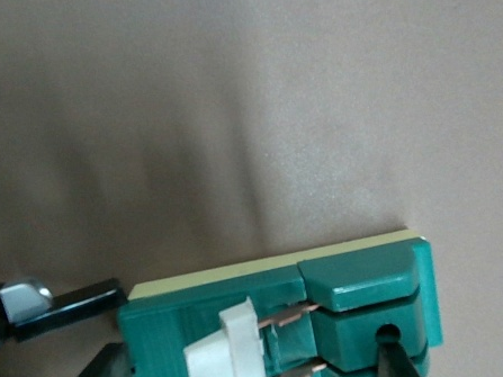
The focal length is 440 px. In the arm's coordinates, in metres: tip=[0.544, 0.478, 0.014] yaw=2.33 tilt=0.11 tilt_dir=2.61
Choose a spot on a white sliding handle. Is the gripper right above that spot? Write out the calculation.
White sliding handle: pixel (234, 361)
Where the gripper would land: (252, 358)
Error right in the image ≈ -0.007 m
Error up in the image ≈ 0.009 m
Image right, in the arm's axes = (cos(yaw), sin(yaw)) = (cos(2.33), sin(2.33)) = (-0.688, 0.725)
Image up, in the arm's axes = (-sin(yaw), cos(yaw)) = (-0.725, -0.688)
Move = error right × image right + error up × image up = -0.007 × (-0.688, 0.725) + 0.009 × (-0.725, -0.688) = (-0.002, -0.011) m
New position = tip + move = (0.544, 0.478) + (-0.002, -0.011) = (0.542, 0.467) m
Distance to move = √((-0.002)² + (-0.011)²) = 0.011 m
Lined up (within 0.02 m)? 0.011 < 0.02, so yes
